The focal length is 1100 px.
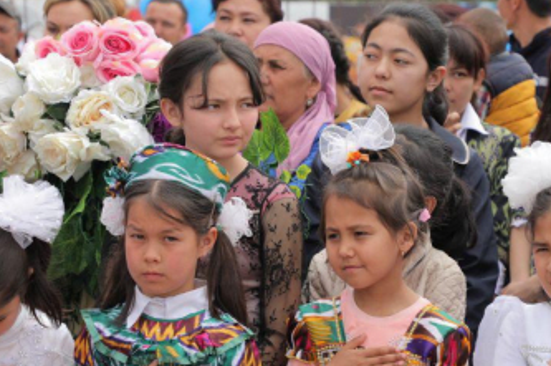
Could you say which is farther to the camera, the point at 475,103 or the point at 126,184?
the point at 475,103

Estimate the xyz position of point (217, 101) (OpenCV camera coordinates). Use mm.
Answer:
(-180, -254, 3469)

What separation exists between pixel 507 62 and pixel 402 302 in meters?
3.02

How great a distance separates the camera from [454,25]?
5104 mm

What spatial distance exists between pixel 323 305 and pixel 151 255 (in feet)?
1.82

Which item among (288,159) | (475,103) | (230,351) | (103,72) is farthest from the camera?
(475,103)

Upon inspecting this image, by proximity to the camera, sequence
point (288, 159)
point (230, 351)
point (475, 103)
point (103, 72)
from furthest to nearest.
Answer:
point (475, 103) → point (288, 159) → point (103, 72) → point (230, 351)

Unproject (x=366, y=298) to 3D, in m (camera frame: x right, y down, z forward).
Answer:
(0.27, 0.34, 3.24)

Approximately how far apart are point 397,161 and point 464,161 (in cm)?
72

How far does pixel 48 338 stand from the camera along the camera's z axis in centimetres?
331

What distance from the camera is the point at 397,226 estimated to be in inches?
125

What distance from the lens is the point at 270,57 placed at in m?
4.52

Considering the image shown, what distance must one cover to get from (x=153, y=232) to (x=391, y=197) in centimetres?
69

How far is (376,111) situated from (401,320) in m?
0.63

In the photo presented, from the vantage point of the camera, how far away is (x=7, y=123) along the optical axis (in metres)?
3.61

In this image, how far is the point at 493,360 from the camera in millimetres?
3136

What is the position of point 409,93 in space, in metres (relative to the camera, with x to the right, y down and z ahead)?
(0.51, -0.34, 4.20)

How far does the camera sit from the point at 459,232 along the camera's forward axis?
12.4ft

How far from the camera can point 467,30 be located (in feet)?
16.7

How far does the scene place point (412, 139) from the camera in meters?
3.70

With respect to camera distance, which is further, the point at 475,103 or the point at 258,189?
the point at 475,103

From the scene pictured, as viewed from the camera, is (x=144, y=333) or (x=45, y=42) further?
(x=45, y=42)

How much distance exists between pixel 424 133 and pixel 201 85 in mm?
799
